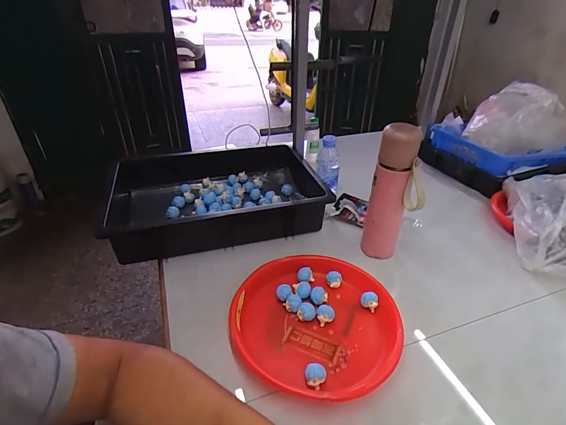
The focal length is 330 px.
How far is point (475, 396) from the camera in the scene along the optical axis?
42.8 centimetres

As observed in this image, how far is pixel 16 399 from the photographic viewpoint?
11.31 inches

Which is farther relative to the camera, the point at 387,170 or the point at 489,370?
the point at 387,170

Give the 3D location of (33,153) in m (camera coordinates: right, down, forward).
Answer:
(-1.395, -0.331, 1.839)

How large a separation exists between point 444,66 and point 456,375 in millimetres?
2469

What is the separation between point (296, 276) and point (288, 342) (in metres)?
0.13

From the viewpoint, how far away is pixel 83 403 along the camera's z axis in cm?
36.6

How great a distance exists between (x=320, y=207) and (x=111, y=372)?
0.44m

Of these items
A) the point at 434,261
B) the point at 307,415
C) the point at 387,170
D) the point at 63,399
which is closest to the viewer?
the point at 63,399

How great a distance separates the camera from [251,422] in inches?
13.33

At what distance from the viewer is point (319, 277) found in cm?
59.8

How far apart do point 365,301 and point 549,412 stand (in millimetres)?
258

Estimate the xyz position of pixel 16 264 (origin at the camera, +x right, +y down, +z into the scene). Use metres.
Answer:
(-1.286, 0.249, 1.586)

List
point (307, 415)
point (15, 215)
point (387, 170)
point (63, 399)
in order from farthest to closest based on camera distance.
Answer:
point (15, 215) → point (387, 170) → point (307, 415) → point (63, 399)

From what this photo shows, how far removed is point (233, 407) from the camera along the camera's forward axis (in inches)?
13.92

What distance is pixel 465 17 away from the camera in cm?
214.2

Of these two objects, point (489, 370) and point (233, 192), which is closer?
point (489, 370)

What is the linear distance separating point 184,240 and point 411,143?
0.43 m

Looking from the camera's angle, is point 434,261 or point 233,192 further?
point 233,192

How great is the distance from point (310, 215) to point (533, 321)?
1.349ft

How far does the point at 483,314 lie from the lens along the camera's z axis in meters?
0.54

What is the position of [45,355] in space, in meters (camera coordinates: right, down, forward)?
(-0.233, 0.140, 0.323)

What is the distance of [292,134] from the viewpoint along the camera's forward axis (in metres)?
0.90
